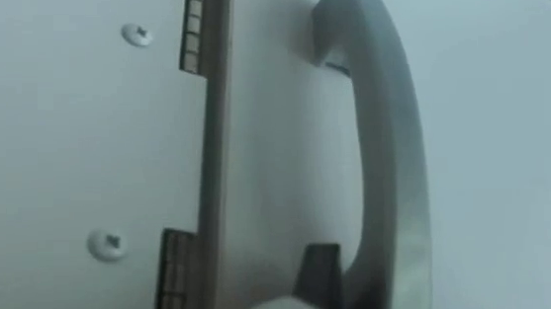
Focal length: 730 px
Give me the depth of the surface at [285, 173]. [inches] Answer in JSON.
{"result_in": 7.1}
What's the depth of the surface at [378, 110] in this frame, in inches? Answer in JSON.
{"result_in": 6.9}
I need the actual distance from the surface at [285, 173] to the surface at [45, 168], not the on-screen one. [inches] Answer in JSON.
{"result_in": 2.1}
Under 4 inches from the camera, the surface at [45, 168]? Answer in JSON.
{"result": false}
